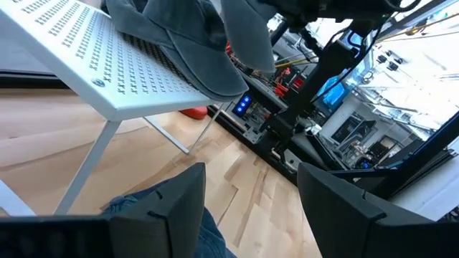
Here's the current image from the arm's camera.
Query: If the wrist camera were remounted upside down, on which side of the grey hat located at (179,24) would the gripper show up in its photos, left or right?
Result: left
Query: Measuring the grey hat located at (179,24)'s sideways offset from the gripper along the camera's left-to-right axis, is it positive or negative?
Result: negative
